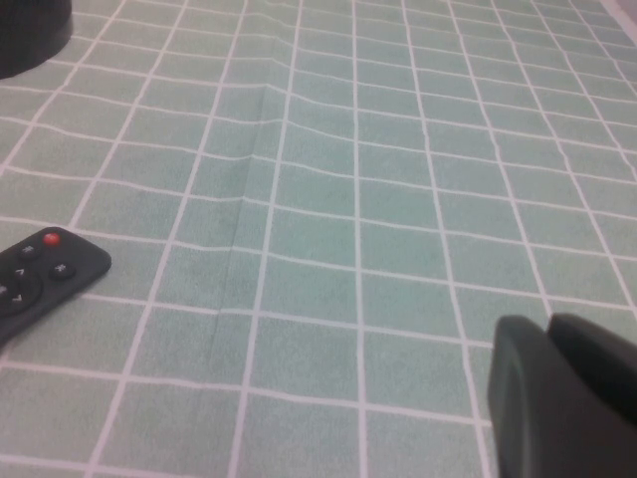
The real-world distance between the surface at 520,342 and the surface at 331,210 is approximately 24.7 centimeters.
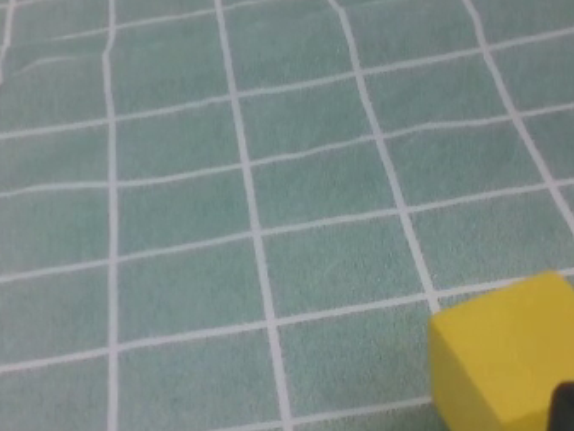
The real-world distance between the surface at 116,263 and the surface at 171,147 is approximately 6.1 centimeters.
